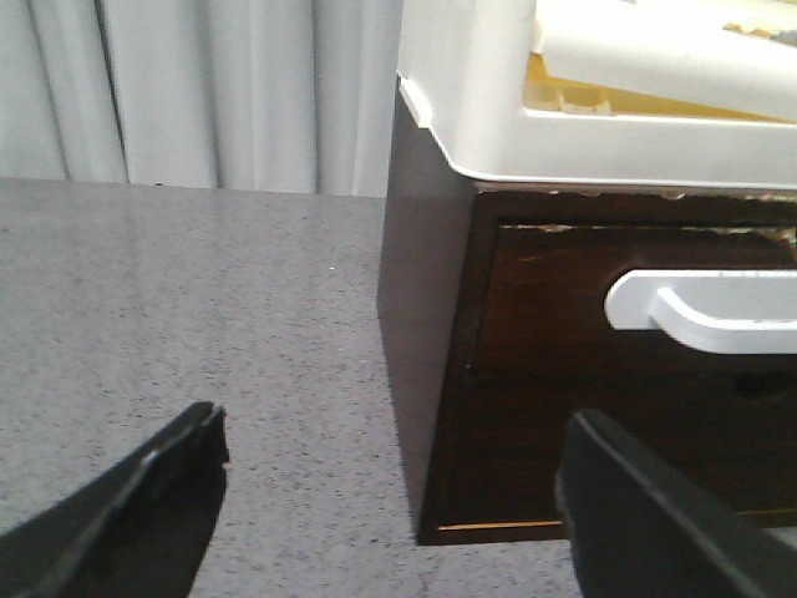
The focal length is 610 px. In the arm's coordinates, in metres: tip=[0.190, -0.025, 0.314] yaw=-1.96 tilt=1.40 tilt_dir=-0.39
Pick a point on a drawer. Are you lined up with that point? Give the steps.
Drawer: pixel (562, 312)
Where the gripper would land, going straight down: below the image
Offset right in the image ≈ 0.079 m
Offset up in the image ≈ 0.145 m
Image right, in the arm's axes = (cos(yaw), sin(yaw)) = (cos(-1.96), sin(-1.96)) = (-0.379, -0.925)
Image up, in the arm's axes = (-sin(yaw), cos(yaw)) = (0.925, -0.379)
Move = offset right × image right + offset up × image up = 0.079 × (-0.379, -0.925) + 0.145 × (0.925, -0.379) = (0.104, -0.128) m
New position = tip + move = (0.190, -0.025) + (0.104, -0.128) = (0.294, -0.153) m
Length of the move = √(0.104² + (-0.128)²) = 0.165 m
Lined up (within 0.02 m)? 0.165 ≥ 0.02, so no
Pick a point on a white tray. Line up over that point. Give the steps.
White tray: pixel (498, 112)
Where the gripper would land, going straight down: below the image
Offset right in the image ≈ 0.038 m
Offset up in the image ≈ 0.154 m
Image right, in the arm's axes = (cos(yaw), sin(yaw)) = (cos(-1.96), sin(-1.96)) = (-0.379, -0.925)
Image up, in the arm's axes = (-sin(yaw), cos(yaw)) = (0.925, -0.379)
Move = offset right × image right + offset up × image up = 0.038 × (-0.379, -0.925) + 0.154 × (0.925, -0.379) = (0.128, -0.094) m
New position = tip + move = (0.190, -0.025) + (0.128, -0.094) = (0.318, -0.119) m
Length of the move = √(0.128² + (-0.094)²) = 0.159 m
Lined up already (within 0.02 m)? 0.159 ≥ 0.02, so no
